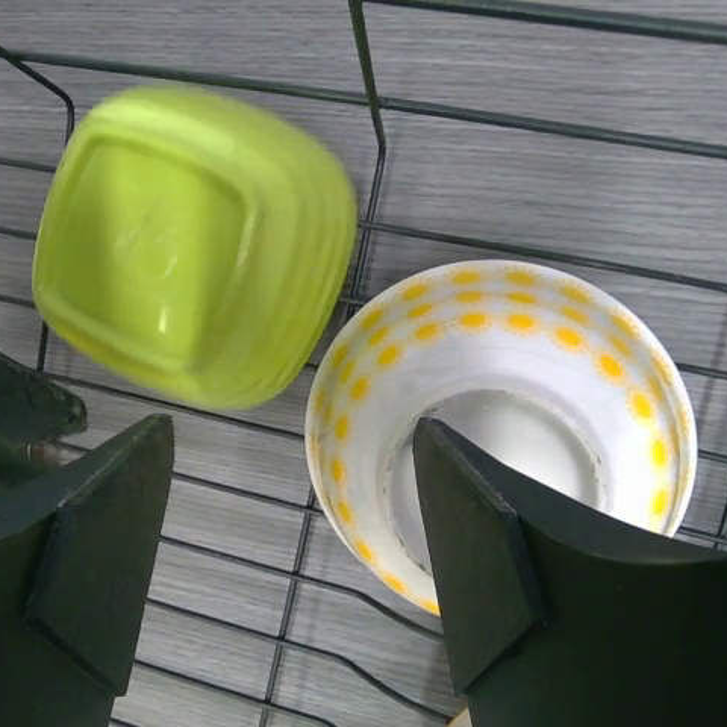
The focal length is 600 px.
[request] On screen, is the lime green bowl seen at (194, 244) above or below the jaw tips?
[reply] above
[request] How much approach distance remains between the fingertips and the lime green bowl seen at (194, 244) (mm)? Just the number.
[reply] 47
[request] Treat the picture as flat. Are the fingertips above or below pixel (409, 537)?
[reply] above
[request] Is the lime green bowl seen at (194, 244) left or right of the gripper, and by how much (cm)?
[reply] left 2.7
